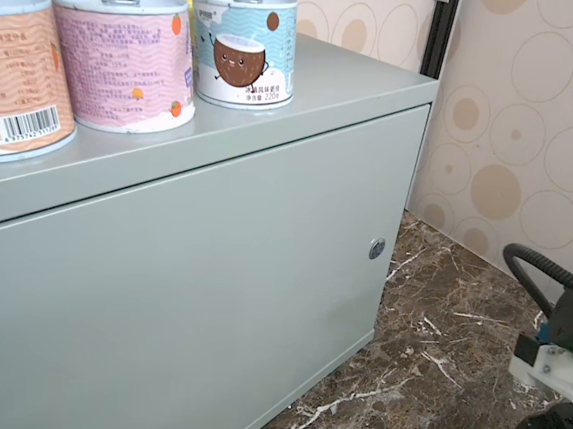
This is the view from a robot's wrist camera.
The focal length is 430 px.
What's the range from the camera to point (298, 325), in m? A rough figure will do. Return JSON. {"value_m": 0.45}
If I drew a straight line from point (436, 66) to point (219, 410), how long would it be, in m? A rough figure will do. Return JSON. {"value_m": 0.75}
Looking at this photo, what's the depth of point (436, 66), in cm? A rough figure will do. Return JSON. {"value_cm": 88}
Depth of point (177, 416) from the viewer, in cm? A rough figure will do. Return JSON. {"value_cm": 37}
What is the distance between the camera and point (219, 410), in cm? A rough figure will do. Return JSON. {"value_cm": 42}
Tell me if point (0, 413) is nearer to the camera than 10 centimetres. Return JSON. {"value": false}
